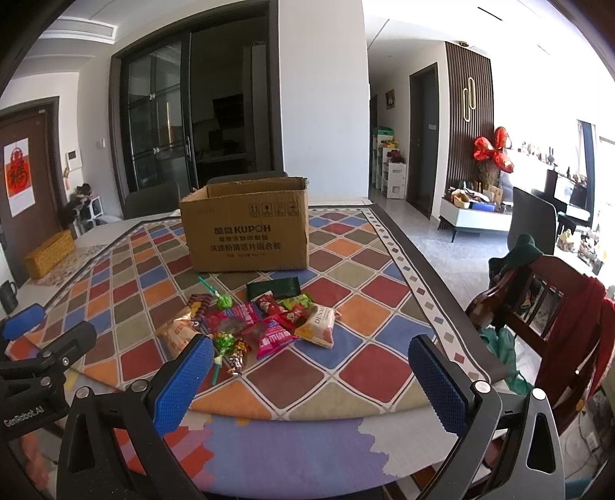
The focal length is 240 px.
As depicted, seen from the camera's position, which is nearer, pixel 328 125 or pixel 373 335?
pixel 373 335

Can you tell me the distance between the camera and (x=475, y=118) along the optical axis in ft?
5.745

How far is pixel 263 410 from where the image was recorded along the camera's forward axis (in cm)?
20.2

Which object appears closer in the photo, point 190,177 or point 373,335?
point 373,335

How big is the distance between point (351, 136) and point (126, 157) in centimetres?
190.6

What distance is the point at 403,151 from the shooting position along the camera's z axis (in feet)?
10.771

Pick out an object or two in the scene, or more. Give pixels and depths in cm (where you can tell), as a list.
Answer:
- orange-and-white packet (317, 327): 28.5 cm
- wooden chair (538, 308)

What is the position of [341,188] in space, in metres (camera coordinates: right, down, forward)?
(0.218, -0.540, 1.598)

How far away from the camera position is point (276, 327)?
275 millimetres

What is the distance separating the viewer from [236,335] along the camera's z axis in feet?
0.961

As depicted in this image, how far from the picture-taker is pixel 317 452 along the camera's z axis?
0.166 metres

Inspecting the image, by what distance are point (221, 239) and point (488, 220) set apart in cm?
264.7

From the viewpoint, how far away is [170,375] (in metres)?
0.070

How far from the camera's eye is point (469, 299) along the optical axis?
4.612 ft

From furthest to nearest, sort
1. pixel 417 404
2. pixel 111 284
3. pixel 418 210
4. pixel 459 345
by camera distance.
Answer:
pixel 418 210
pixel 111 284
pixel 459 345
pixel 417 404

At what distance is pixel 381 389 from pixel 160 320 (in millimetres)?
338

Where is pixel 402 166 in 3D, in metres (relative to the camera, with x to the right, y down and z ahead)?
(1.430, -1.533, 3.277)

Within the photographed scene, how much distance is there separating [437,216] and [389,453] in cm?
285.9
